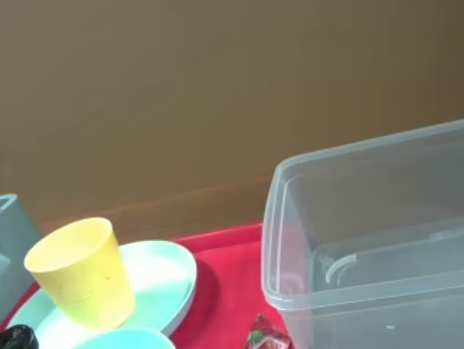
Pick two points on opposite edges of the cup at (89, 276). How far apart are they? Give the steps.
True span ≈ 6.2 cm
Edges: (47, 290), (123, 265)
Apparent span = √((123 - 47)² + (290 - 265)²) = 80 px
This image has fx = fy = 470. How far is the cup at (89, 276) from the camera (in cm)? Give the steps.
Distance from the camera = focal length · true span / apparent span = 470 · 6.2 / 80 = 36.4 cm
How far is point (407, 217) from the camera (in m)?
0.403
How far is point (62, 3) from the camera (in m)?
0.563
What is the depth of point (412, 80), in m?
0.570
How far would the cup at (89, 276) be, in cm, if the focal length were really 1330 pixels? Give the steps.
Distance from the camera = focal length · true span / apparent span = 1330 · 6.2 / 80 = 103.1 cm
